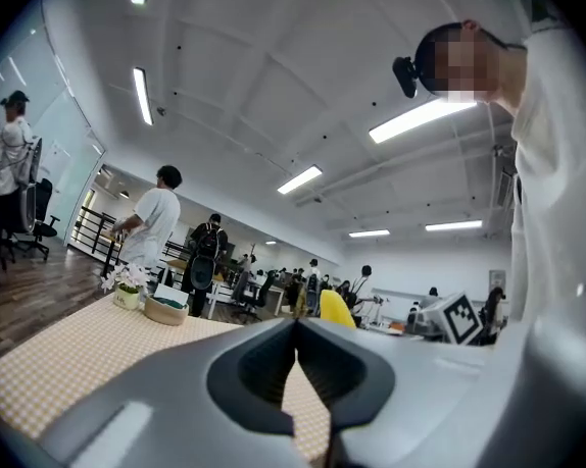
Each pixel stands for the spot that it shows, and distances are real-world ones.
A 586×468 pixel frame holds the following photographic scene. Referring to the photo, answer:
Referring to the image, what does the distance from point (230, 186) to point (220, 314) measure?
3.040 m

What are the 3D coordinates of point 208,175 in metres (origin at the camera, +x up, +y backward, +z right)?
(1.478, -3.463, -2.098)

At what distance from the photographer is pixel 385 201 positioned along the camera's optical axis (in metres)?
3.452

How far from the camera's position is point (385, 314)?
400.1cm

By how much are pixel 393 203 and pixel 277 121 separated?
10.472 feet

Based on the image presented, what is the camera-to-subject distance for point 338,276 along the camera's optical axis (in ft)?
18.510

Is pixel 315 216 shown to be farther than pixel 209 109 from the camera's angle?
Yes

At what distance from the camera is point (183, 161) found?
10.203 ft

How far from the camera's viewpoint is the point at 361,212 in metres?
4.215

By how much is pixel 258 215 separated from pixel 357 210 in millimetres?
2794

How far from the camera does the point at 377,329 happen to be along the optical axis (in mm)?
1623

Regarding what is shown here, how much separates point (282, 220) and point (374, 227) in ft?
9.631

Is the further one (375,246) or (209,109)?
(375,246)

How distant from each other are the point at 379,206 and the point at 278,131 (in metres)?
3.010

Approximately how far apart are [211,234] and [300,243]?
125.43 inches

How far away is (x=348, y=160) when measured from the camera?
2.871 meters

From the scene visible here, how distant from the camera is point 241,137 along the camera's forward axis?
10.130 ft

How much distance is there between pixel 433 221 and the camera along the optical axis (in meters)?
3.264

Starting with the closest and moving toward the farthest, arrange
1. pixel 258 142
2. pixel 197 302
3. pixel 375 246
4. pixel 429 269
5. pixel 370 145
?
pixel 197 302 < pixel 370 145 < pixel 258 142 < pixel 429 269 < pixel 375 246

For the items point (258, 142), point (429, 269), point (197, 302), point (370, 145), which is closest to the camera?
point (197, 302)

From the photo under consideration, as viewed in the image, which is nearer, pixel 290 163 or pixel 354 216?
pixel 290 163

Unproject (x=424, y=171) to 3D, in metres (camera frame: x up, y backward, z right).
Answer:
(1.204, -2.309, 2.475)

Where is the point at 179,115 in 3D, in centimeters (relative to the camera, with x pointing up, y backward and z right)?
(271.5, -251.7, -254.2)
